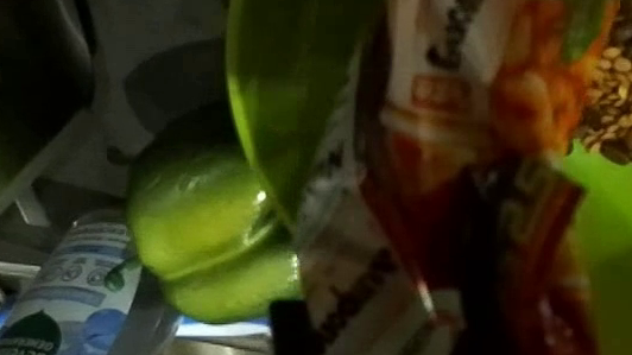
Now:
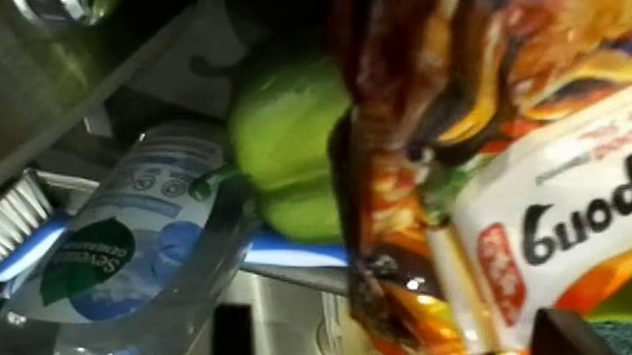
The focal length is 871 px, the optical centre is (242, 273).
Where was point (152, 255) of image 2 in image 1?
[78, 346]
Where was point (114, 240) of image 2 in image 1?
[42, 334]
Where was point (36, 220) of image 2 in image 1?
out of view
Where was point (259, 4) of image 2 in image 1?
[158, 97]
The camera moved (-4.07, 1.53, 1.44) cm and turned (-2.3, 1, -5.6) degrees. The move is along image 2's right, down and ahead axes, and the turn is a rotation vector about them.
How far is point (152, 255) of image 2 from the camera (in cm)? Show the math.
In image 1: (78, 346)
Lens distortion: small
Corrected for the turn = (78, 346) rotated by (2.3, -1, 5.6) degrees = (58, 294)
Shift in x = 58 - 152 = -94 px
Pixels from centre = 58 - 242 = -184 px
Depth = (focal length × move right - pixels from centre × move ahead) / shift = (871 × (-4.07) - (-184) × 1.44) / (-94) = (-3544.97 - (-264.96)) / (-94) = -3280.01 / (-94) = 34.9 cm
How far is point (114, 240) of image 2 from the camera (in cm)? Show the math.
In image 1: (42, 334)
Lens distortion: small
Corrected for the turn = (42, 334) rotated by (2.3, -1, 5.6) degrees = (23, 279)
Shift in x = 23 - 114 = -91 px
Pixels from centre = 23 - 242 = -219 px
Depth = (focal length × move right - pixels from centre × move ahead) / shift = (871 × (-4.07) - (-219) × 1.44) / (-91) = (-3544.97 - (-315.36)) / (-91) = -3229.61 / (-91) = 35.5 cm
